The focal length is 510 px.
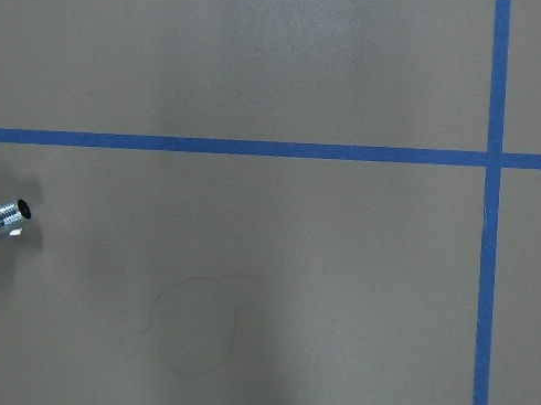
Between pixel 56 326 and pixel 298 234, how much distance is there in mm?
186

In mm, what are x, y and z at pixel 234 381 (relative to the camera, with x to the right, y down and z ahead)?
(-25, 126, 360)

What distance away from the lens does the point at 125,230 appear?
0.362 m

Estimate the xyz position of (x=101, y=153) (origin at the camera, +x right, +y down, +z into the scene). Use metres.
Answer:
(-0.122, -0.035, 0.363)

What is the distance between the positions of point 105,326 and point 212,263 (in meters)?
0.090

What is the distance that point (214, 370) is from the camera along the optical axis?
0.361 metres

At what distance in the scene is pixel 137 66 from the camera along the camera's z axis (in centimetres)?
36.1

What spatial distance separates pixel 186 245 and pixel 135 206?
0.046 meters

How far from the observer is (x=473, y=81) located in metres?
0.354

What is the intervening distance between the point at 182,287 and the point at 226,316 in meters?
0.037

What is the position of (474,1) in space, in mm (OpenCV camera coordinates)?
(140, -139, 354)

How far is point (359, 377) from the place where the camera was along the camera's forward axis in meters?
0.358

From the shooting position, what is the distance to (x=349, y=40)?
357mm

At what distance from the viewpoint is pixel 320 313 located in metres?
0.358

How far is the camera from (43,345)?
0.364 metres

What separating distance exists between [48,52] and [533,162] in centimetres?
35.1

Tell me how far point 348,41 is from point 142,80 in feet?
0.486

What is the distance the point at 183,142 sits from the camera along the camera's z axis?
14.20 inches
